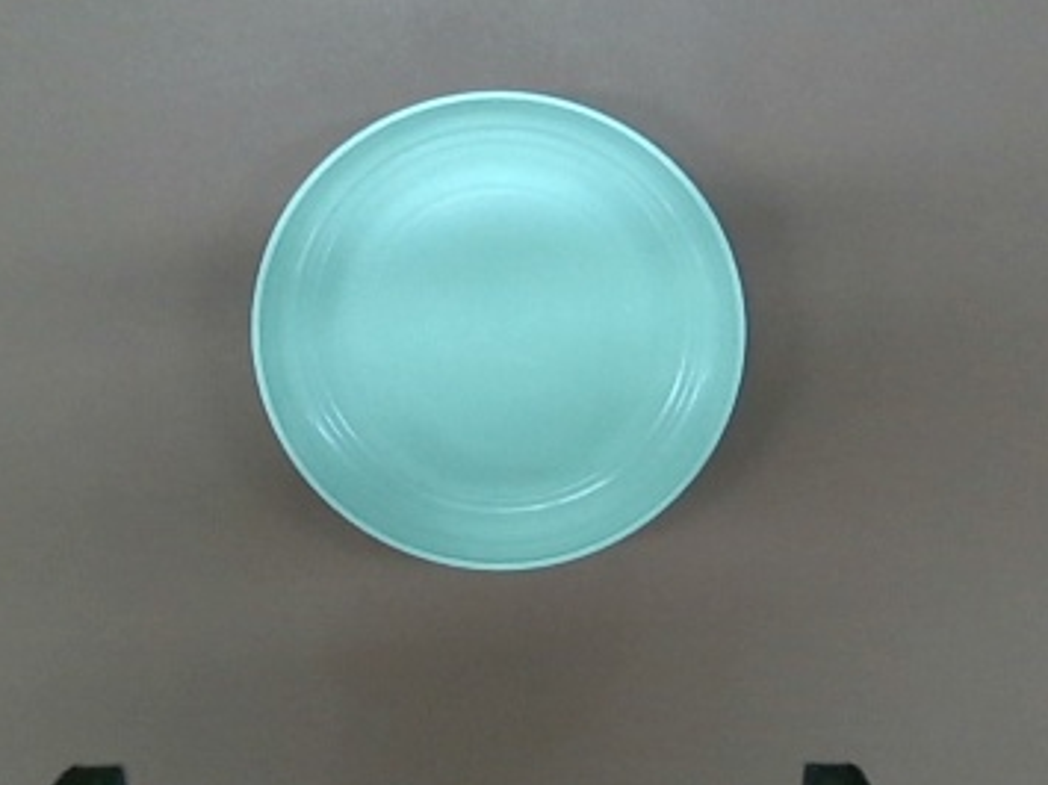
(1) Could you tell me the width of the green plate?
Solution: 19.5 centimetres
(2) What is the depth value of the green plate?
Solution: 48.0 centimetres
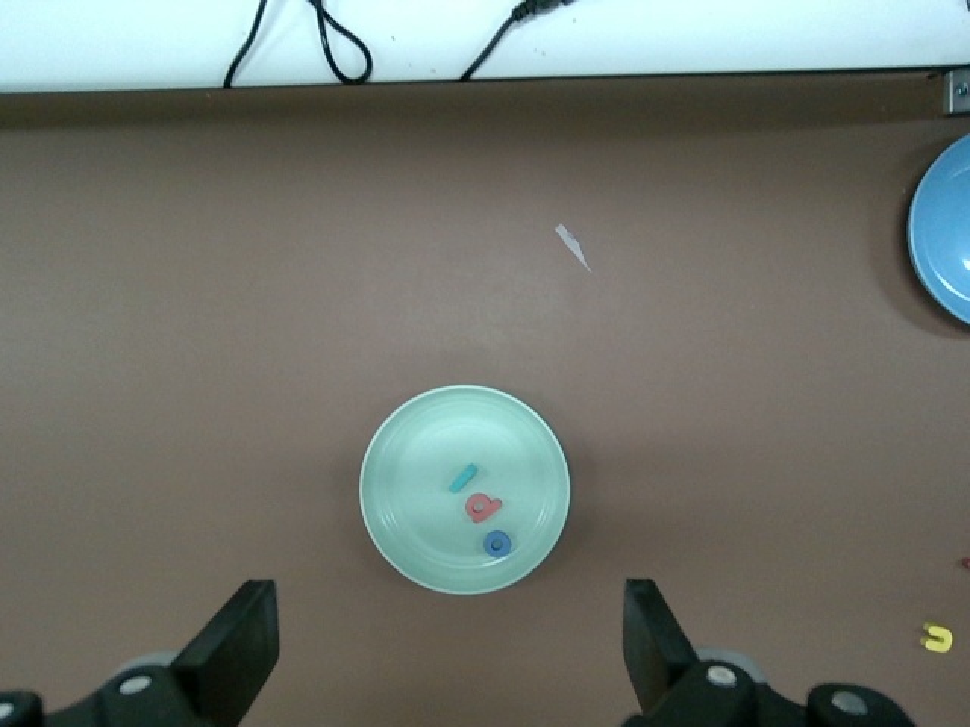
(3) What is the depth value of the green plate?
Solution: 56.9 centimetres
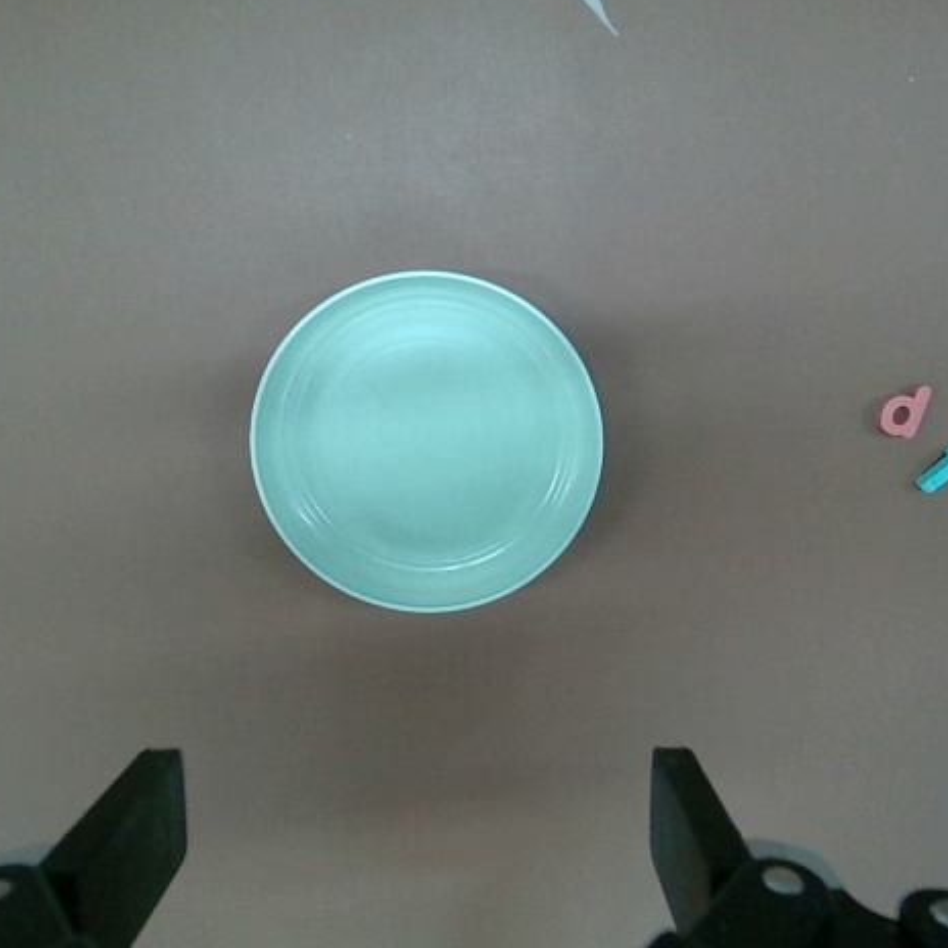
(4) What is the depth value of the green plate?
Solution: 46.3 centimetres
